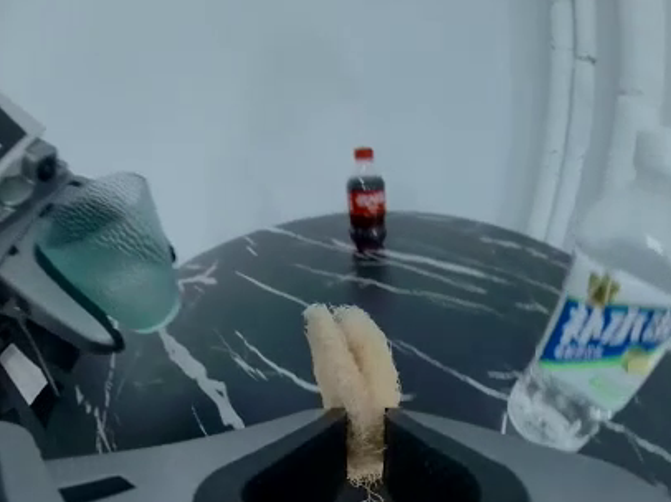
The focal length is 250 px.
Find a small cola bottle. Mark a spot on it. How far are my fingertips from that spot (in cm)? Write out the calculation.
Where the fingertips would meet: pixel (349, 404), depth ≈ 10.7 cm
Small cola bottle: pixel (364, 202), depth ≈ 36.1 cm
Ahead = object depth - fingertip depth = 36.1 - 10.7 = 25.4 cm
Right of the fingertips ≈ 0.6 cm
Down from the fingertips ≈ -18.0 cm
Straight-line distance = √(ahead² + right² + down²) = √(25.4² + 0.6² + (-18.0)²) = 31.1 cm
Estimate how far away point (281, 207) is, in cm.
72.6
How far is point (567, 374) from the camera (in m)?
0.112
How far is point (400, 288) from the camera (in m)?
0.323
